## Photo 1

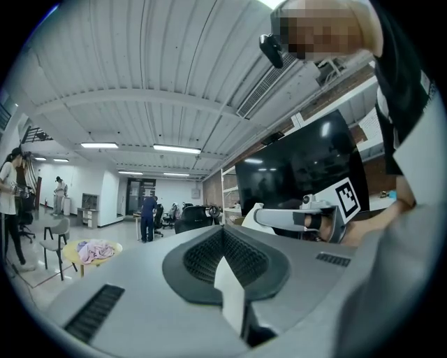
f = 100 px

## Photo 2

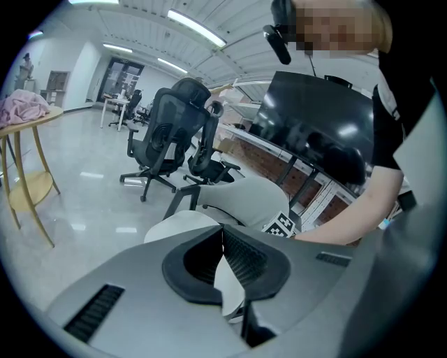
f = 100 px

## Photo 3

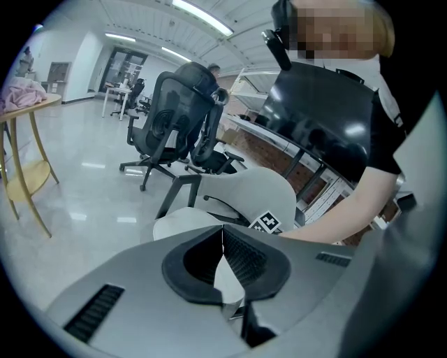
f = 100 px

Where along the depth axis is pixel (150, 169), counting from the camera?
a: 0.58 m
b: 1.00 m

b

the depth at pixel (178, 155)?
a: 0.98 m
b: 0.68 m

a

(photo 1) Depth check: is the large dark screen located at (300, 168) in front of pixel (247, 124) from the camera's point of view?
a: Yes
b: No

a

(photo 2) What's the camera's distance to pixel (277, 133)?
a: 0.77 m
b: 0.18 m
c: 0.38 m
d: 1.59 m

a

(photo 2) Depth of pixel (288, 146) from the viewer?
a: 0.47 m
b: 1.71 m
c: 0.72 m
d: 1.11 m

c

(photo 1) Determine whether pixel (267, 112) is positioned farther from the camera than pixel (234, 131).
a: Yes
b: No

b

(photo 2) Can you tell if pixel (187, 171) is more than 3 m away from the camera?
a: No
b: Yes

a

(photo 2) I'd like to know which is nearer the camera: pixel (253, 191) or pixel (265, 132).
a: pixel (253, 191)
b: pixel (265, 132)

a

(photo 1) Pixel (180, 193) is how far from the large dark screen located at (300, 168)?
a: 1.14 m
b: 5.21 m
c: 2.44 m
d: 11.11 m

b

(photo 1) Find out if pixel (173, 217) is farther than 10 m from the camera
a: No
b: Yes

a

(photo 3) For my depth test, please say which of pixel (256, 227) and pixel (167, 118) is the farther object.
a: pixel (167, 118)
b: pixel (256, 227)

a

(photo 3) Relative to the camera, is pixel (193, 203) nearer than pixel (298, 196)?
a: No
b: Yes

b

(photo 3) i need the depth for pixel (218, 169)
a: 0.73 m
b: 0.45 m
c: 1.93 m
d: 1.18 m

d

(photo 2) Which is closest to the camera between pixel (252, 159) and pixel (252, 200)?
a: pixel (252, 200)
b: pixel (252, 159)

a

